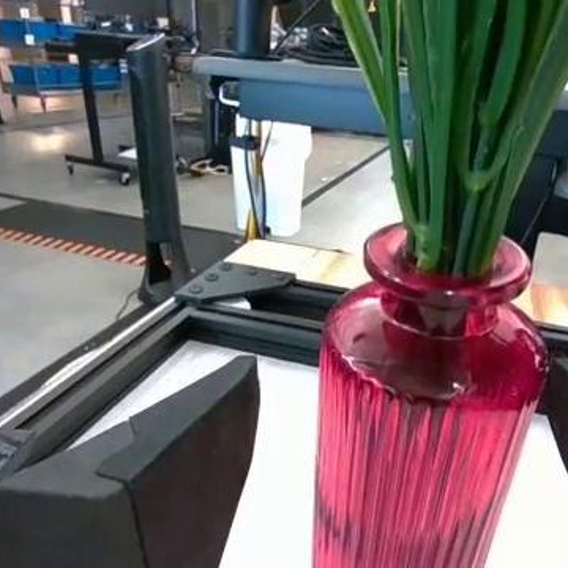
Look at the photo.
What's the sideways correction so the jaws line up with the red vase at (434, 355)?
Answer: 0.2 inches right
